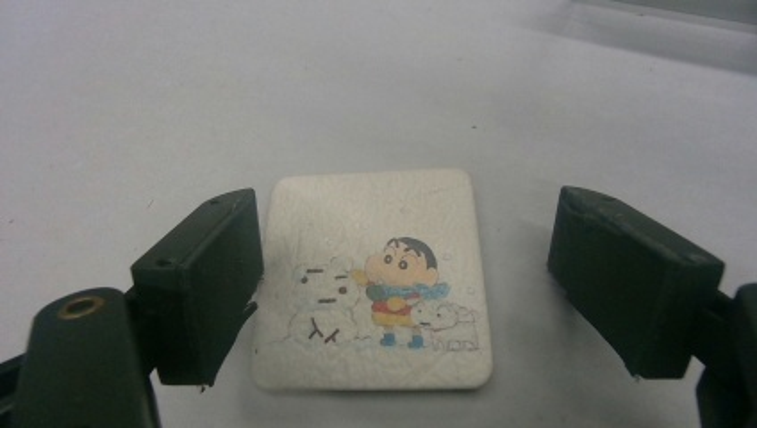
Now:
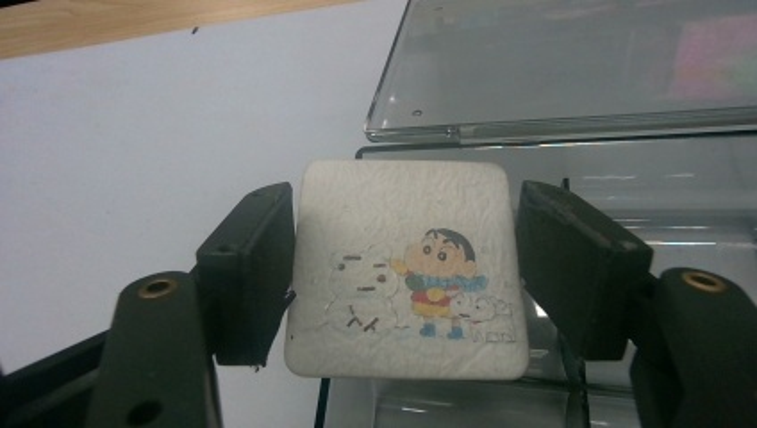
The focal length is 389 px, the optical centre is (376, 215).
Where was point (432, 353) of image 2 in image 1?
moved
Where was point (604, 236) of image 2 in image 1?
on the gripper
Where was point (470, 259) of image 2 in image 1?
moved
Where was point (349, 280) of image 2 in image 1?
moved
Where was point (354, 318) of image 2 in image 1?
moved
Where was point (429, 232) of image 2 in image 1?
moved
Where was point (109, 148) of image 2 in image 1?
out of view
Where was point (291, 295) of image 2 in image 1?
on the gripper
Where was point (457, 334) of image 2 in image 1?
moved
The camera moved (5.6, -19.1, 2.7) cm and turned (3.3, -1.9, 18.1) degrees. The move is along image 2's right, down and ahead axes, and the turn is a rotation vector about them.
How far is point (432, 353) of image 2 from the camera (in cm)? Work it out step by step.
Same point in image 1: it moved, so can't triangulate
Estimated depth: about 8.1 cm
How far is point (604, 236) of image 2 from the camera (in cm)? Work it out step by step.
Same point in image 1: it moves with the camera, so can't triangulate
Estimated depth: about 7.0 cm
